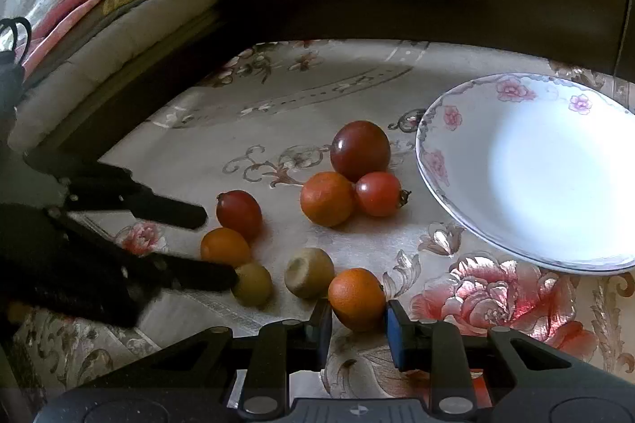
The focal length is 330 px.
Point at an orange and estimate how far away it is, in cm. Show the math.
Pixel: (357, 300)
Edge pixels: (344, 271), (371, 328)
Apparent span = √((371 - 344)² + (328 - 271)²) = 63 px
Physical span ≈ 2.6 cm
Distance = focal length × physical span / apparent span = 330 × 2.6 / 63 = 13.6 cm
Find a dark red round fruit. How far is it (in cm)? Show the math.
Pixel: (360, 150)
Edge pixels: (330, 161), (387, 138)
Apparent span = √((387 - 330)² + (161 - 138)²) = 61 px
Physical span ≈ 3.8 cm
Distance = focal length × physical span / apparent span = 330 × 3.8 / 61 = 20.6 cm
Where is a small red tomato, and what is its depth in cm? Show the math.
Pixel: (380, 195)
Edge pixels: (363, 176), (396, 212)
Apparent span = √((396 - 363)² + (212 - 176)²) = 49 px
Physical span ≈ 2.8 cm
Distance = focal length × physical span / apparent span = 330 × 2.8 / 49 = 18.9 cm
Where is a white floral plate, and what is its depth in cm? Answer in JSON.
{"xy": [539, 164], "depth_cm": 19.4}
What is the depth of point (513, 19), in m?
0.245
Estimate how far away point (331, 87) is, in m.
0.305
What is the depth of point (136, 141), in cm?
29.9
